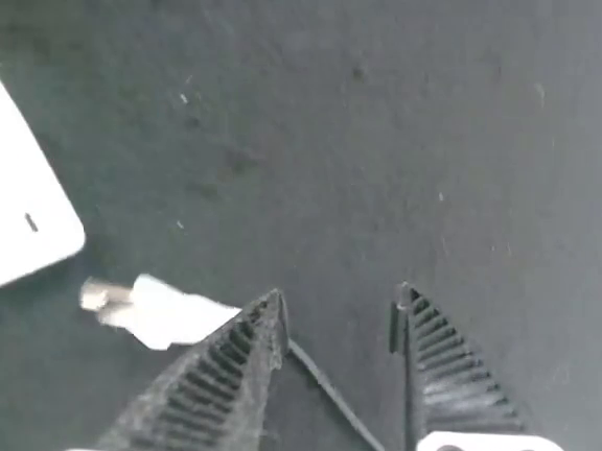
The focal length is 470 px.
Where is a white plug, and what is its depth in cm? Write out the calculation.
Position in the image: (158, 310)
Edge pixels: (143, 344), (166, 284)
Apparent span = √((166 − 143)² + (344 − 284)²) = 64 px
Real span ≈ 1.8 cm
Depth = focal length × real span ÷ apparent span = 470 × 1.8 ÷ 64 = 13.2 cm
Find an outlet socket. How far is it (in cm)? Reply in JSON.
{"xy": [32, 219], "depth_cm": 10.7}
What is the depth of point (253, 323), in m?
0.113
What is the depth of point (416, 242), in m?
0.206
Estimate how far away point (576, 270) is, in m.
0.291
